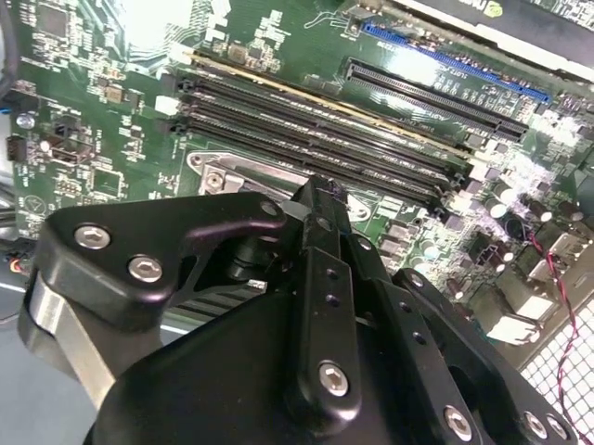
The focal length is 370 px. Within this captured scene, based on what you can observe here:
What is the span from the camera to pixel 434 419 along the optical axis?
0.206 feet

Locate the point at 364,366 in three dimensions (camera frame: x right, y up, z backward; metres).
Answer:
(0.015, -0.031, -0.079)

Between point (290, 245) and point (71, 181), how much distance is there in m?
0.154

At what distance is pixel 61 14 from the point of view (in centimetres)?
16.1

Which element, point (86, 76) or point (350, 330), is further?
point (86, 76)

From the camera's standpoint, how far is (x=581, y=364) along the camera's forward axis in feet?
0.588

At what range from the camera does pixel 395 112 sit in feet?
0.583

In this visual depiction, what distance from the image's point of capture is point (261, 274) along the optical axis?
109 mm

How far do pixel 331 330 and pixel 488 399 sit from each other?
0.046 m

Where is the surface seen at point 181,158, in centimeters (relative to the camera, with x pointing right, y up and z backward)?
(-6.0, 3.3, -19.3)

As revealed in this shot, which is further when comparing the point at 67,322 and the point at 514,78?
the point at 514,78

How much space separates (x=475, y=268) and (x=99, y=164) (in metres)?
0.223

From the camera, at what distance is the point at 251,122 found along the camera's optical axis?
180mm

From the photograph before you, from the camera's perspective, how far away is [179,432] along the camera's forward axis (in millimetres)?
51

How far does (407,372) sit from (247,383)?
0.032 metres

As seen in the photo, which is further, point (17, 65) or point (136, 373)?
point (17, 65)

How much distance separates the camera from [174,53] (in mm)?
149

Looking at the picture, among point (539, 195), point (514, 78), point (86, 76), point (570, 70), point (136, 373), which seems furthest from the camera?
point (539, 195)

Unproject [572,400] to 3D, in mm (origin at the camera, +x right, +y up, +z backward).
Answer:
(136, -88, -179)

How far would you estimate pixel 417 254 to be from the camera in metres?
0.217

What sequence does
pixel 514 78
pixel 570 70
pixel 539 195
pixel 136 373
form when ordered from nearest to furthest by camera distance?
pixel 136 373
pixel 570 70
pixel 514 78
pixel 539 195

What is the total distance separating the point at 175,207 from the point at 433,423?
0.071m

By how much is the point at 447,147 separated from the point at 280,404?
14.4 centimetres
